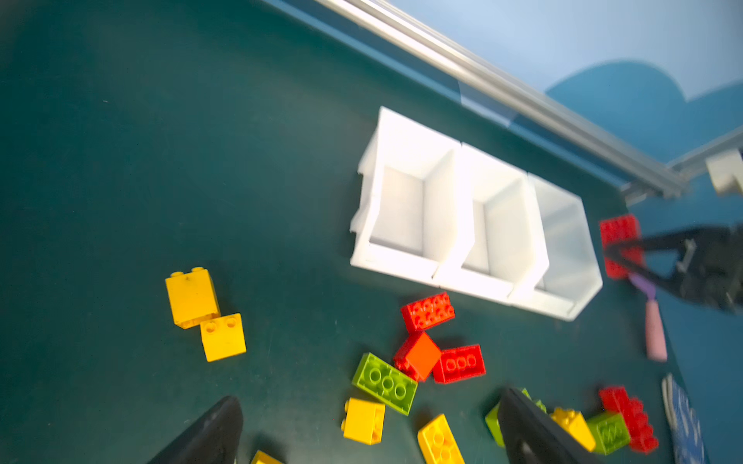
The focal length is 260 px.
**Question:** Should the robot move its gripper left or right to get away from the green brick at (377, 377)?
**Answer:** left

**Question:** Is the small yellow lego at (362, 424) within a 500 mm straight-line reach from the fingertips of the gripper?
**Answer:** Yes.

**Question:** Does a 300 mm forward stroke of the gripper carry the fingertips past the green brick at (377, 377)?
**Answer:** Yes.

